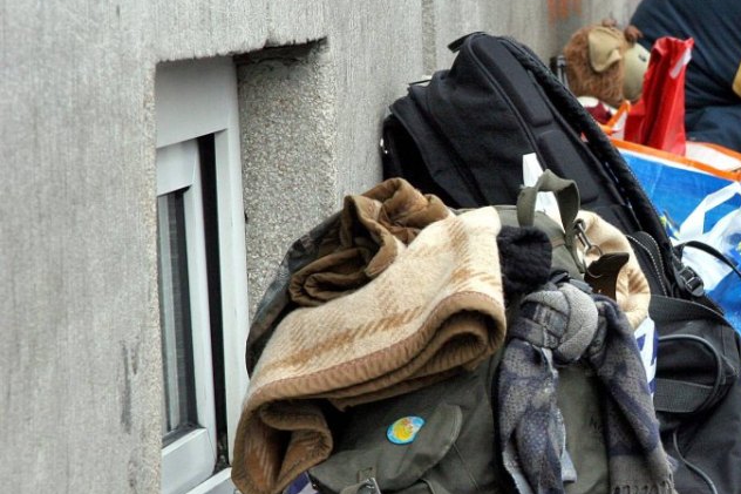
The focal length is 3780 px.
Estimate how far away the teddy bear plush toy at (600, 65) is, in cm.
1178.1
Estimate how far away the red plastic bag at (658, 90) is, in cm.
1051.6
